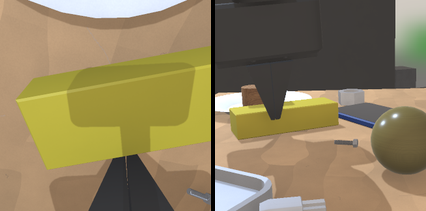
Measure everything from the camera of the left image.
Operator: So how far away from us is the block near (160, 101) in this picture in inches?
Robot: 3.6 inches.
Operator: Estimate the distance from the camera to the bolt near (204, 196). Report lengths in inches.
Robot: That's 6.4 inches.
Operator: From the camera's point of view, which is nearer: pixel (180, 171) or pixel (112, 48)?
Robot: Pixel (112, 48) is in front.
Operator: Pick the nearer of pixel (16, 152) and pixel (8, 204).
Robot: Should be pixel (16, 152).
